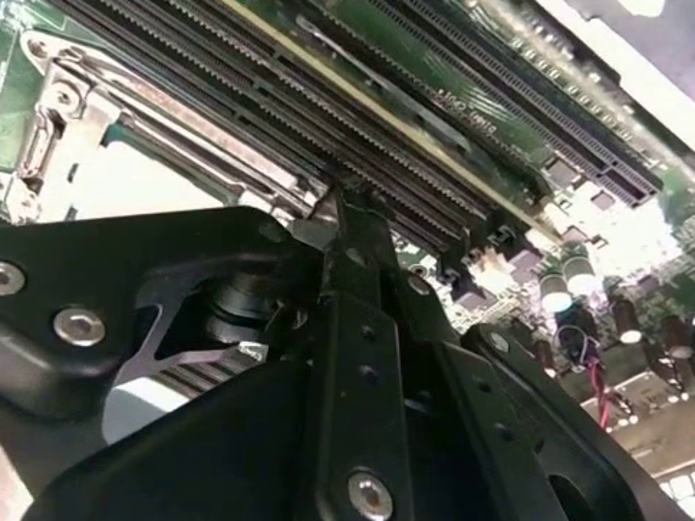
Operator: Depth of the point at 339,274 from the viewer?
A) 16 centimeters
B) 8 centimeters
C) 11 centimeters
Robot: C
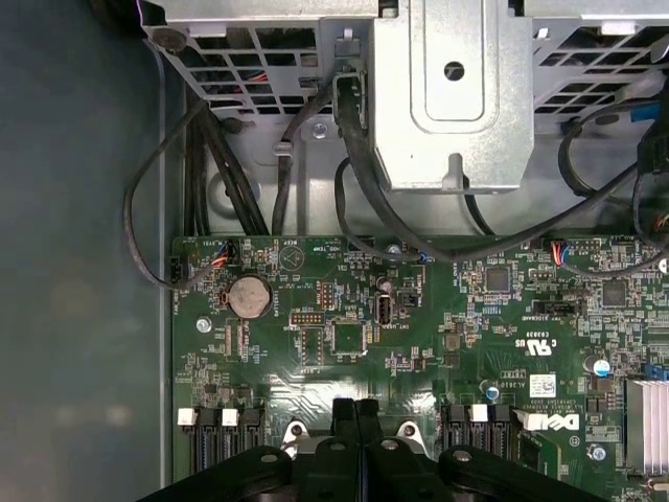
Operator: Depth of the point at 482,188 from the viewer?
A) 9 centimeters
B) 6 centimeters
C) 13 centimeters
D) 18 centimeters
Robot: C
